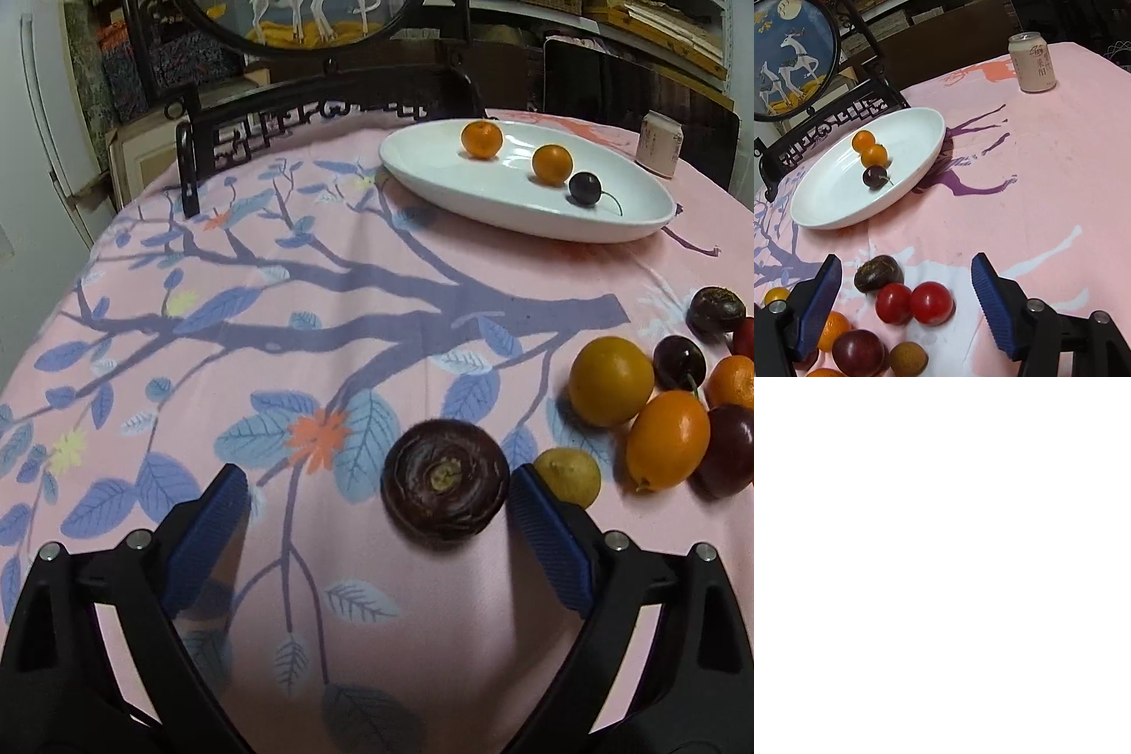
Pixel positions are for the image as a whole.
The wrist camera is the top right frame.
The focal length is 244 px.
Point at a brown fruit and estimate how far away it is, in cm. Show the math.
Pixel: (879, 274)
Edge pixels: (854, 282), (900, 266)
Size in the image = sqrt((900 - 854)**2 + (282 - 266)**2) = 49 px
Physical size ~ 4.0 cm
Depth = focal length * physical size / size in the image = 244 * 4.0 / 49 = 19.9 cm
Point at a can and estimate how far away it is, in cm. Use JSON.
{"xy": [1032, 62], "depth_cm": 28.5}
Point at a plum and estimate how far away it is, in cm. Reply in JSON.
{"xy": [858, 354], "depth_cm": 13.6}
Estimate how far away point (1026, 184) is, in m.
0.210
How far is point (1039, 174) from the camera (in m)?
0.209
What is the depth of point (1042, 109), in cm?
27.9
